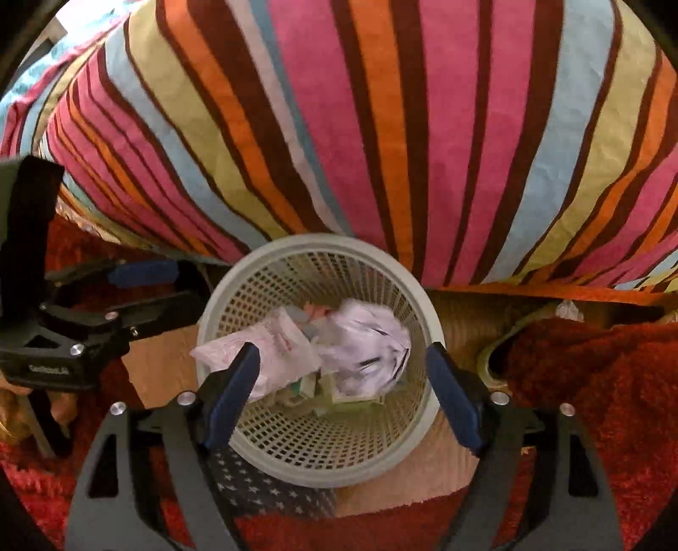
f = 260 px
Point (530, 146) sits 9.9 cm from the camera.
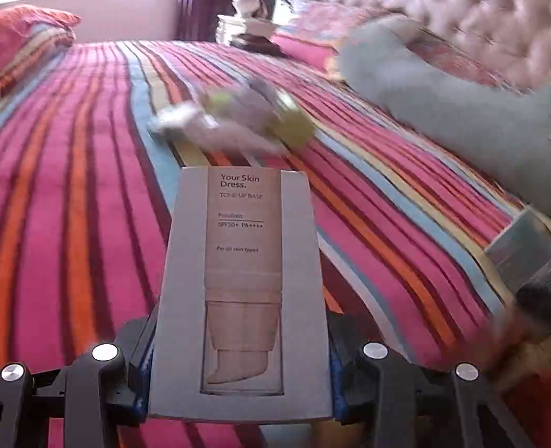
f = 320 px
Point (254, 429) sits 16.2 cm from the camera.
